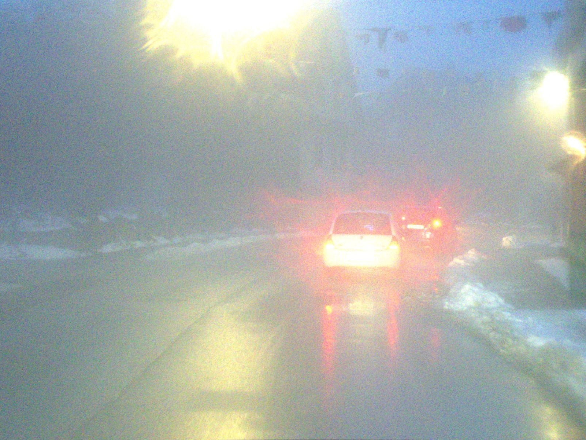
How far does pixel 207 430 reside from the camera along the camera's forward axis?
8.33 metres

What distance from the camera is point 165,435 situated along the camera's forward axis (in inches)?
316

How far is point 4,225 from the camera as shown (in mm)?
29744

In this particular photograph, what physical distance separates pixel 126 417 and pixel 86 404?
2.27 ft

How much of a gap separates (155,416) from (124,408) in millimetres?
455

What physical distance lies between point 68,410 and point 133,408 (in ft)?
1.53

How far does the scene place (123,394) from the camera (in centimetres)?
972

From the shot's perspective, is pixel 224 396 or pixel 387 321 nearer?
pixel 224 396

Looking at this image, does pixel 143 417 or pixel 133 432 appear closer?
pixel 133 432

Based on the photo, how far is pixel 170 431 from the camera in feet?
26.5

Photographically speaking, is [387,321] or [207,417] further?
[387,321]

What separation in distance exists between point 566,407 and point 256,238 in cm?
786

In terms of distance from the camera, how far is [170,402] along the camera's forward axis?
947 centimetres

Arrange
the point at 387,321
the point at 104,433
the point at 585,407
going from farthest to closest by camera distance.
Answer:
the point at 387,321 → the point at 585,407 → the point at 104,433

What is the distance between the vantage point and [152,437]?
25.8ft

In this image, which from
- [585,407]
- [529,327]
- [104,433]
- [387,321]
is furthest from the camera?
[387,321]

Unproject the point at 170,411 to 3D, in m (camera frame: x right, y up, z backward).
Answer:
(-0.86, -1.33, -8.80)

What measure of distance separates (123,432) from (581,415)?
11.0 ft

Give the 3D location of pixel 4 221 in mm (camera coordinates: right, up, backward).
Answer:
(-6831, -37, -29895)

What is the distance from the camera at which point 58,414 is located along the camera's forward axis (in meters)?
8.93

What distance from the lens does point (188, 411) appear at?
29.0 ft

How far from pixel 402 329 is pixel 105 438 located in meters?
16.7

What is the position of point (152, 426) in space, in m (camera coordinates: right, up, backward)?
(-0.92, -1.35, -8.28)
